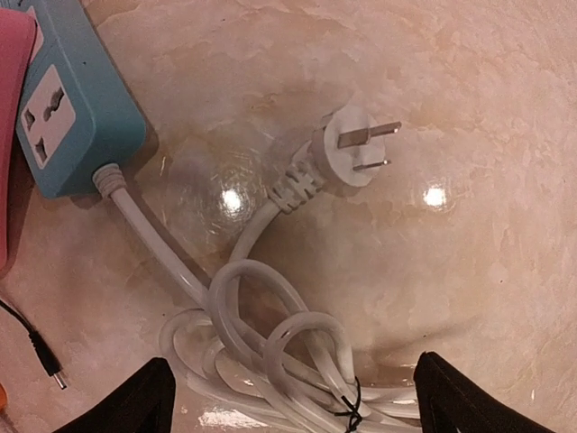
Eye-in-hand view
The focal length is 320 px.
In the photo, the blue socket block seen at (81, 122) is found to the left of the gripper.
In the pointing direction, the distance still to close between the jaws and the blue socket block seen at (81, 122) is 41 mm.
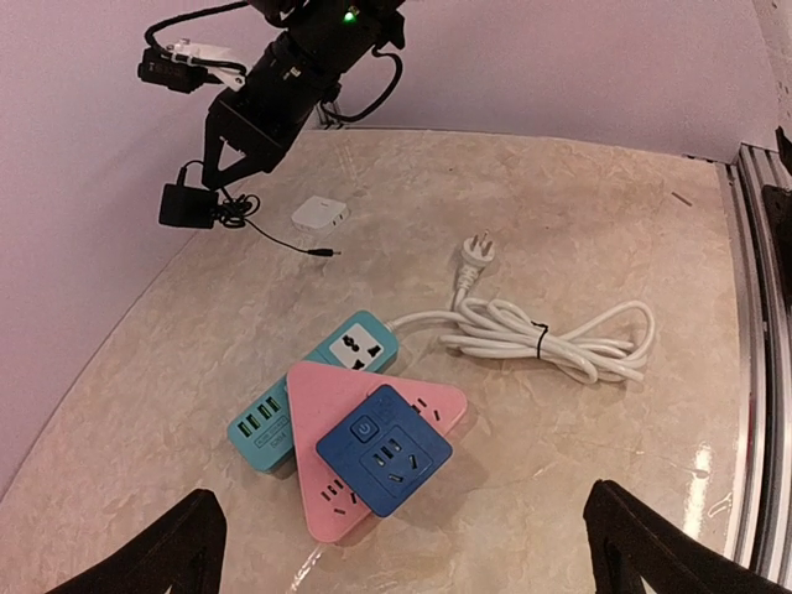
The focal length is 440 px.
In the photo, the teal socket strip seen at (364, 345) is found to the left of the gripper.
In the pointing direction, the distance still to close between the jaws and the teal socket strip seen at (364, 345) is 244 mm.
